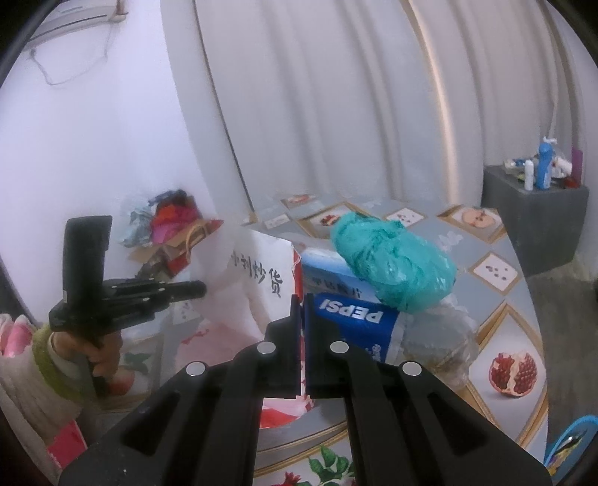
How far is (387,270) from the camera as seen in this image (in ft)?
0.454

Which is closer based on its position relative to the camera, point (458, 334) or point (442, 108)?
point (458, 334)

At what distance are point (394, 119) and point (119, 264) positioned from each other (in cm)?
171.2

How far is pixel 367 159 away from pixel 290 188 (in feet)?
1.534

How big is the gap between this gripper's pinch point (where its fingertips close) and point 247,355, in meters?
0.065

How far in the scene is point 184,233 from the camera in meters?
1.147

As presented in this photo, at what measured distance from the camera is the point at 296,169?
1209 mm

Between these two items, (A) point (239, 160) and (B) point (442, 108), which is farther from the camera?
(A) point (239, 160)

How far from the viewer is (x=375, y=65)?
0.771m

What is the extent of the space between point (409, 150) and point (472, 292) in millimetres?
887

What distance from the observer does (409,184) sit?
0.984 meters

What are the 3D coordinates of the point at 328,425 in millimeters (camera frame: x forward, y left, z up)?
(139, -17, -137)

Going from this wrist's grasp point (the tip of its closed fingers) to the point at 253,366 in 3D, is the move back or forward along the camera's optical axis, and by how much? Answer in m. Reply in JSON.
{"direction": "back", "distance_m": 0.067}

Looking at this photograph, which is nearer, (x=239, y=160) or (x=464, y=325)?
(x=464, y=325)

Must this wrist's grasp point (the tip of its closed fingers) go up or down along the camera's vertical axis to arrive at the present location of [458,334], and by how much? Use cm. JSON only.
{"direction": "down", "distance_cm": 4.5}

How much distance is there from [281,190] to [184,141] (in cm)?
64.6

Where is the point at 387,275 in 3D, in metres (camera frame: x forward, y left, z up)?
(0.137, -0.050, -0.017)

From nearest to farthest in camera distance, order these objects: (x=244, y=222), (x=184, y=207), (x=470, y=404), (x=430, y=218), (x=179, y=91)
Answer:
1. (x=470, y=404)
2. (x=430, y=218)
3. (x=244, y=222)
4. (x=179, y=91)
5. (x=184, y=207)

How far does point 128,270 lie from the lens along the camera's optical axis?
44.55 inches

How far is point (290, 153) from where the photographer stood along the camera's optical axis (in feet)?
3.840

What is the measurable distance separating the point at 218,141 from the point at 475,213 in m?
1.362

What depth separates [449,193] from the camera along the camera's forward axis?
34.85 inches

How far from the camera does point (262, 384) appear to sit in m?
0.062

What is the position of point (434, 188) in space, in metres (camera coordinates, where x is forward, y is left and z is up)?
(0.915, -0.581, 0.266)

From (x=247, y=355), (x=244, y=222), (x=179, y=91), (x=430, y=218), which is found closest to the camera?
(x=247, y=355)

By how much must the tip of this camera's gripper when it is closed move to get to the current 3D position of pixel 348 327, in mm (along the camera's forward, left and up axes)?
(22, -28, -19)

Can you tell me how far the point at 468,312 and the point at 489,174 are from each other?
837 millimetres
